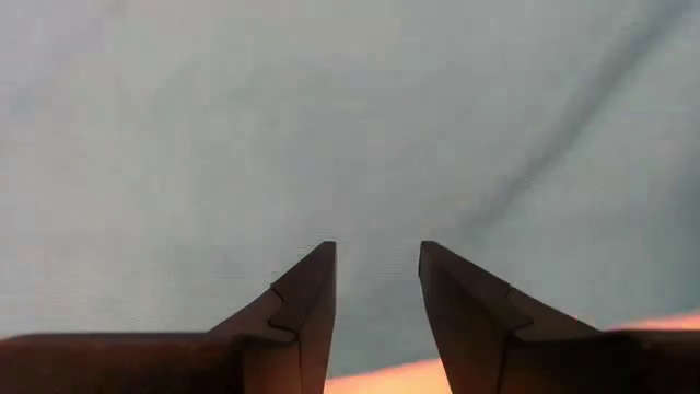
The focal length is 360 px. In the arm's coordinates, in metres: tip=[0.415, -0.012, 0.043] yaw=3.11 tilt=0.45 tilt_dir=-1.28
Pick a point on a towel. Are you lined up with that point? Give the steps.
Towel: pixel (328, 130)
Spot straight below the gripper: (389, 247)
Error right in the image ≈ -0.028 m
Error up in the image ≈ 0.053 m
Image right, in the arm's axes = (cos(yaw), sin(yaw)) = (cos(3.11), sin(3.11)) = (-1.000, 0.032)
Image up, in the arm's axes = (-sin(yaw), cos(yaw)) = (-0.032, -1.000)
Move = error right × image right + error up × image up = -0.028 × (-1.000, 0.032) + 0.053 × (-0.032, -1.000) = (0.026, -0.054) m
Target = tip + move = (0.415, -0.012) + (0.026, -0.054) = (0.441, -0.066) m
Length of the move = √(0.026² + (-0.054)²) = 0.060 m
Lined up (within 0.02 m)? 0.060 ≥ 0.02, so no
